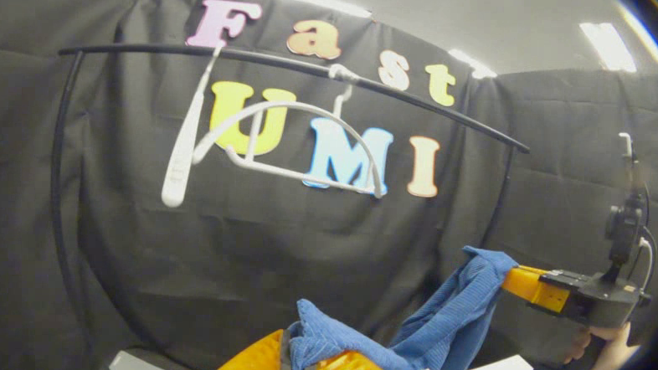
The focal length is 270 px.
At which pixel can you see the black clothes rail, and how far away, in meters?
[290,64], 0.327 meters

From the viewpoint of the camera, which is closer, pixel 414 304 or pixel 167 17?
pixel 167 17

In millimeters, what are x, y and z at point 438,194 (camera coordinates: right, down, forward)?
(524, 48, 1203)

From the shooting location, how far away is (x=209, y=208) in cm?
86.5

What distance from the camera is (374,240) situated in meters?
1.096

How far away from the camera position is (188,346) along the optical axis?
0.842 m

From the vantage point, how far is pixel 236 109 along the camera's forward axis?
961 mm

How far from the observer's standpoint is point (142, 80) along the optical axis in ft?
2.523

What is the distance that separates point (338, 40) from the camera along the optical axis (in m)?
1.056

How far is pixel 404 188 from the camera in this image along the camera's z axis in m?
1.133

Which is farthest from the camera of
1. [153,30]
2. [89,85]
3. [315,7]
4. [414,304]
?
[414,304]

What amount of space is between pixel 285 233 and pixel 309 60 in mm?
817

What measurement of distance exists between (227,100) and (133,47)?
0.720 m

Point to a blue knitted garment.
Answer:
[432,329]

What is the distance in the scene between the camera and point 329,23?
104.0 centimetres

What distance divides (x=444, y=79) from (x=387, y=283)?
47.00 inches

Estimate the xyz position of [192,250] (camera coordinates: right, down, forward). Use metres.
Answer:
(-0.484, 0.269, 0.840)

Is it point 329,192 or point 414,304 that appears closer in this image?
point 329,192

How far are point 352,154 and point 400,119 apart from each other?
0.997ft
